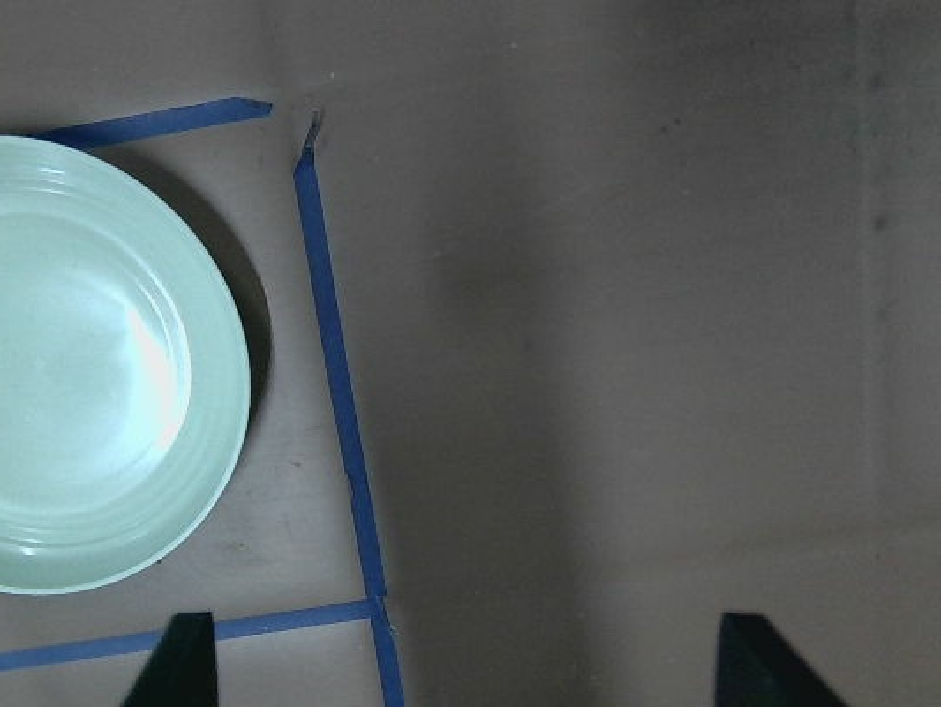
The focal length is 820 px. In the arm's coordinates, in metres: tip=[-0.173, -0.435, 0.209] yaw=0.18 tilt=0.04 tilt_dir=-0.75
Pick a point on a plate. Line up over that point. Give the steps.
Plate: at (32, 375)
Going straight down, the gripper lands at: (400, 429)
Gap right in the image ≈ -0.164 m
Gap up in the image ≈ 0.029 m
Image right, in the arm's axes = (cos(yaw), sin(yaw)) = (cos(0.18), sin(0.18)) = (0.984, 0.179)
Image up, in the arm's axes = (-sin(yaw), cos(yaw)) = (-0.179, 0.984)
Move = gap right · image right + gap up · image up = -0.164 · (0.984, 0.179) + 0.029 · (-0.179, 0.984) = (-0.167, -0.001) m
Target = tip + move = (-0.173, -0.435) + (-0.167, -0.001) = (-0.340, -0.436) m
Distance to move = √((-0.167)² + (-0.001)²) = 0.167 m
Already lined up (within 0.02 m)? 0.167 ≥ 0.02, so no
